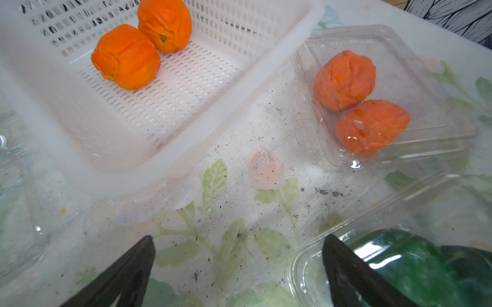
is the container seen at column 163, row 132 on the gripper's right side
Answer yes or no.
No
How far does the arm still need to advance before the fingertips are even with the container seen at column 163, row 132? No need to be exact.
14 centimetres
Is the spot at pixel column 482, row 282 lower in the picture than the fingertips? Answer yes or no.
Yes
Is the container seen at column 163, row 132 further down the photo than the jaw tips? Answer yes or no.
No
